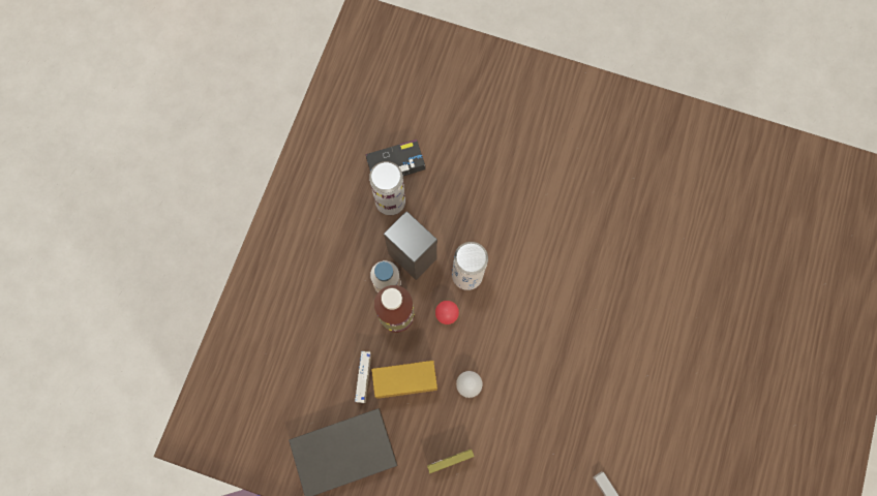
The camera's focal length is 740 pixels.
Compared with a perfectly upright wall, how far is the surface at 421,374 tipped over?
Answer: 90°
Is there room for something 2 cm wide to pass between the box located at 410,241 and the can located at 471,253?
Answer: yes
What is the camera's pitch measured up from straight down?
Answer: 14°
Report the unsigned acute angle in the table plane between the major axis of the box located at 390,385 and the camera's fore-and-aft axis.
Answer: 80°
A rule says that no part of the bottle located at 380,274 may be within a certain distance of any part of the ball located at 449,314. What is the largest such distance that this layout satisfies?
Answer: 7 cm
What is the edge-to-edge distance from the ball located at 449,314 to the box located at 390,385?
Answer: 7 cm
